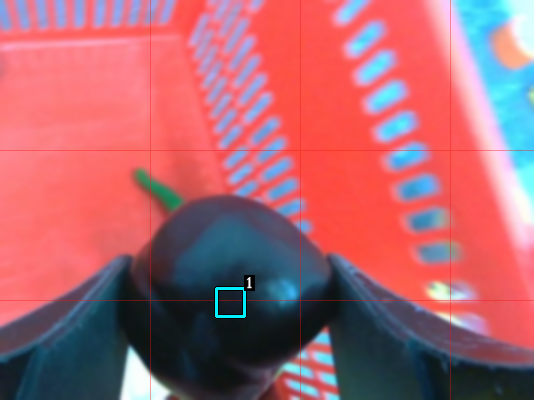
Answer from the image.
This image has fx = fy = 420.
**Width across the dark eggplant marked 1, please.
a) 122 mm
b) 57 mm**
b) 57 mm

